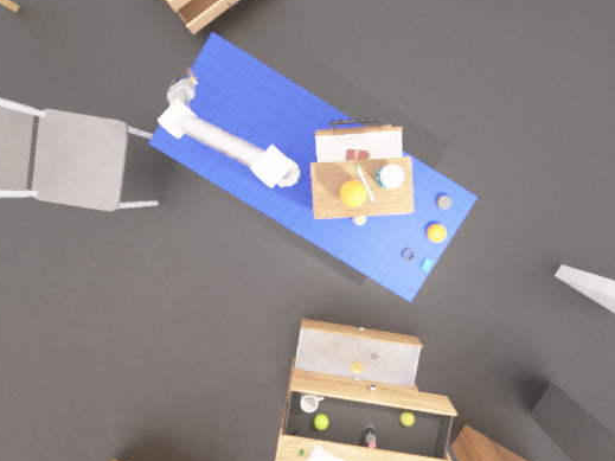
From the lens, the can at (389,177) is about 1.01 metres away.
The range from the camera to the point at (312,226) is 1.52 metres.
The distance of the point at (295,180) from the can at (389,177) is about 0.54 metres.
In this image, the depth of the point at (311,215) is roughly 1.52 metres.
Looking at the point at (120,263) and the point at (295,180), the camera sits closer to the point at (295,180).
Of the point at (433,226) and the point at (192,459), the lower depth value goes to the point at (433,226).
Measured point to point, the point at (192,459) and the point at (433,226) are 2.17 metres apart.
